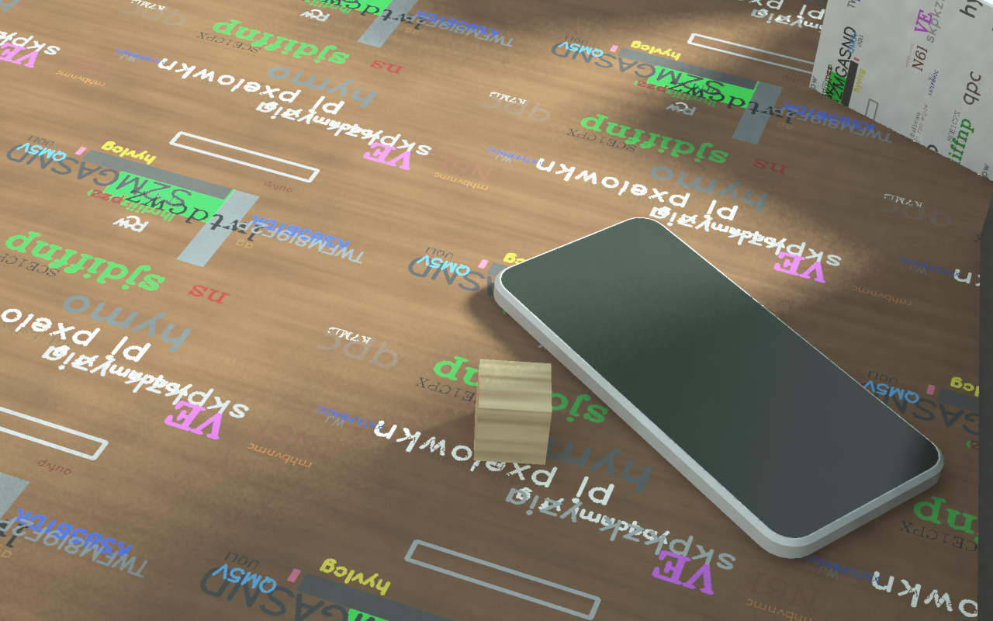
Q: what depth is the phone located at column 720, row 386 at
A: It's about 57.8 cm away.
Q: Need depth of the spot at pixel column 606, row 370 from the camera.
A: It's roughly 58.0 cm from the lens.
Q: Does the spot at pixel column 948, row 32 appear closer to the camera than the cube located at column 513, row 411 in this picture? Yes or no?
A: No.
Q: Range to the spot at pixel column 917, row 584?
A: About 53.0 cm from the camera.
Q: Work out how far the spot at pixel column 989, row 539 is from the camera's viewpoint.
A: Estimated at 52.7 cm.
